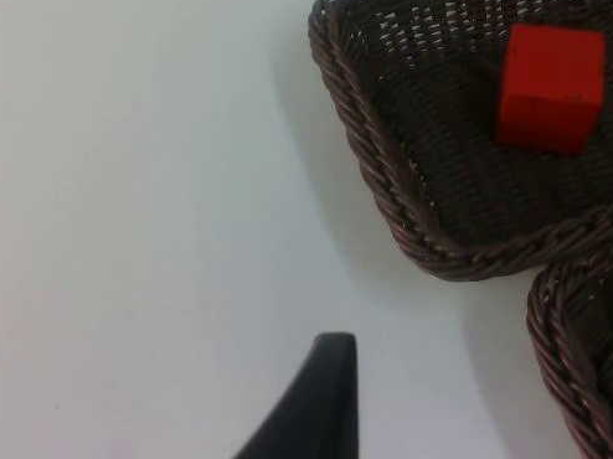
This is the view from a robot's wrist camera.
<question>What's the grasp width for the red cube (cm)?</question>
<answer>5.2 cm</answer>
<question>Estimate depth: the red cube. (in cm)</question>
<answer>39.9 cm</answer>
